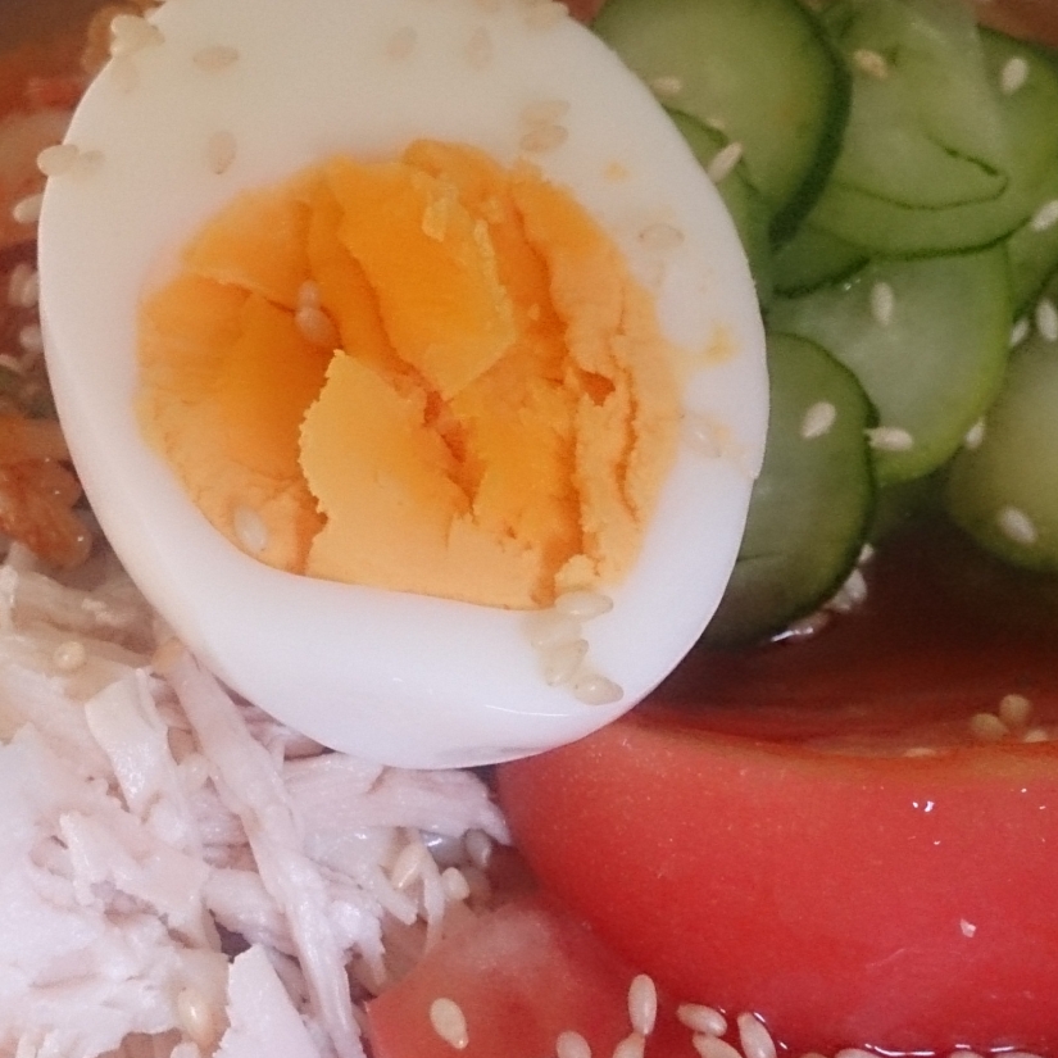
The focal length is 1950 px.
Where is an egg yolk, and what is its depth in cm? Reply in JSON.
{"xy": [416, 377], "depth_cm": 11.5}
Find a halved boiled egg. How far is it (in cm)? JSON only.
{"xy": [400, 349], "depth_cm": 11.4}
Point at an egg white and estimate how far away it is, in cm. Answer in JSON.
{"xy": [369, 98], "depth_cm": 12.6}
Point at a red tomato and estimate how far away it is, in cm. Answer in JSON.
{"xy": [975, 854], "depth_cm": 12.5}
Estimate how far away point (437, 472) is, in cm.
11.5
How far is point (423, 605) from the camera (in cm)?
11.5
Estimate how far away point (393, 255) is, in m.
0.115
